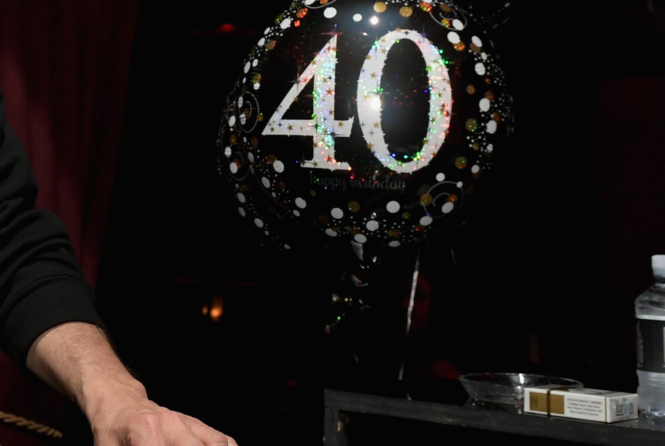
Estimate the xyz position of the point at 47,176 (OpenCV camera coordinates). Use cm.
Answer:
(-79, -13, 286)

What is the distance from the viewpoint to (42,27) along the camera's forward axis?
284 cm

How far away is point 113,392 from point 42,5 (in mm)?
1930

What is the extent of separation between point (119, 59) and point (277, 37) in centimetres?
133

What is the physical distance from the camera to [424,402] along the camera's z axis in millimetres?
1597

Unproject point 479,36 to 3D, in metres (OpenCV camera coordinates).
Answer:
(0.27, -0.35, 2.01)

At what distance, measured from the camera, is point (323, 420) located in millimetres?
1731

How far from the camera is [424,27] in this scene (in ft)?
6.15

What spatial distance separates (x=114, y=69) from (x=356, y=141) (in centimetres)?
151

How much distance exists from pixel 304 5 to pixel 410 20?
211 mm

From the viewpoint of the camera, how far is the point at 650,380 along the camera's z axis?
161 cm

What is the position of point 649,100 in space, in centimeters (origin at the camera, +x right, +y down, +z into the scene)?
(217, -86, 768)

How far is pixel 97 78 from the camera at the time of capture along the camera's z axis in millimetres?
3048

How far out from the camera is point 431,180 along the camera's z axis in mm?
1898

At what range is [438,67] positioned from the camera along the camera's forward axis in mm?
1860

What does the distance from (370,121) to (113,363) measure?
2.42 ft

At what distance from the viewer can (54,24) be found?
2.92 metres
